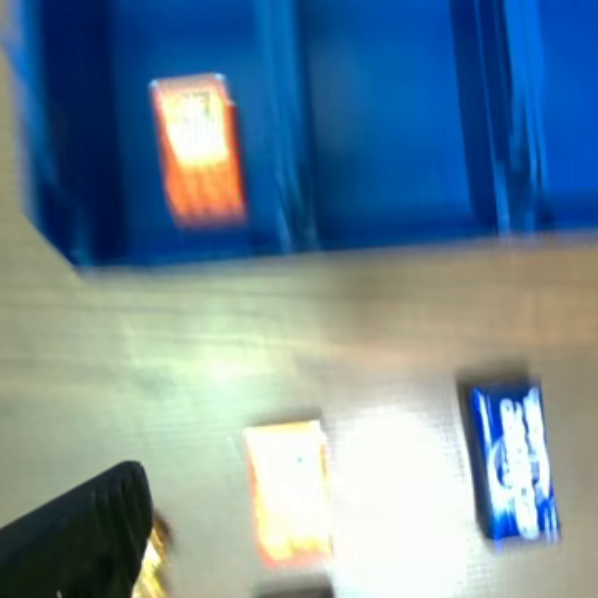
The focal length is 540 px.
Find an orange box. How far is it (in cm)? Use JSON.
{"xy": [195, 110], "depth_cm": 23.5}
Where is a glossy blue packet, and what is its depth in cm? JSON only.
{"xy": [503, 410], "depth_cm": 26.6}
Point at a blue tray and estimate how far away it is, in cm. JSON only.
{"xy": [450, 119], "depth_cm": 28.5}
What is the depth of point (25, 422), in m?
0.266
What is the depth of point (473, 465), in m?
0.284
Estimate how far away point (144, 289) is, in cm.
27.3
